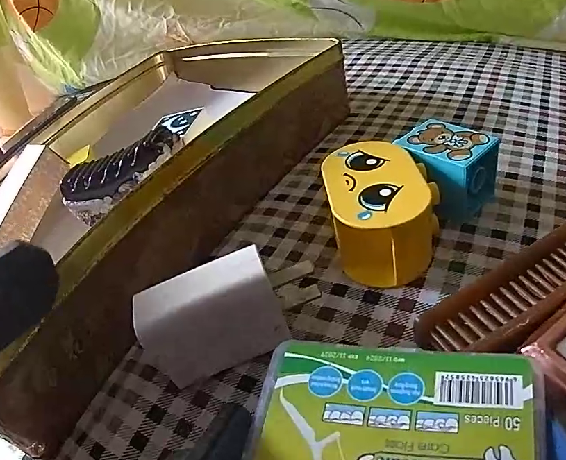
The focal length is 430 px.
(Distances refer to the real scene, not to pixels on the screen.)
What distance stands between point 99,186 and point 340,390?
159 mm

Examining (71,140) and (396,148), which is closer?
(396,148)

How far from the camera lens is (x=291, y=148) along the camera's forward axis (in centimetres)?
23.8

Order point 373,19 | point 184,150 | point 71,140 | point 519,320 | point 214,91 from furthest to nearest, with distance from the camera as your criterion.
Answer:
point 373,19 > point 214,91 > point 71,140 > point 184,150 > point 519,320

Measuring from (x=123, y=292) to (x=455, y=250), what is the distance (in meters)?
0.137

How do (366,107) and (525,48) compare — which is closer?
(366,107)

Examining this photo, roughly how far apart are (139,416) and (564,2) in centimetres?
41.3

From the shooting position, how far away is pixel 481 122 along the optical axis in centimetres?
24.2

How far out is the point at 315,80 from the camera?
24.1cm

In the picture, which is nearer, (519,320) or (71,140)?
(519,320)

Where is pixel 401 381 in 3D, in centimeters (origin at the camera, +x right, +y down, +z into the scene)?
(2.9, 3.9, 10.1)

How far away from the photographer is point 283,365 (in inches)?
4.51

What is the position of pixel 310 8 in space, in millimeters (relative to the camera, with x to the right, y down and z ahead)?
(15, -228, 399)

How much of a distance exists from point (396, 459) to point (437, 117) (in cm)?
22.5

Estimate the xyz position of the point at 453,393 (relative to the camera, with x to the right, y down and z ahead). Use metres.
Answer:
(0.041, 0.040, 0.094)

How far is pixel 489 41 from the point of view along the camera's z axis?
34.9 cm

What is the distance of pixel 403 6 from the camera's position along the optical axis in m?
0.350

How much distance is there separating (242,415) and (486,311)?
0.083 m

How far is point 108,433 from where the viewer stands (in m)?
0.139

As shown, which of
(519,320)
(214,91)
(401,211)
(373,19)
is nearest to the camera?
(519,320)

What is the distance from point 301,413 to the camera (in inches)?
4.01

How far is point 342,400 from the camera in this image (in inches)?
3.99

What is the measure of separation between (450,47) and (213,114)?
22.7 cm
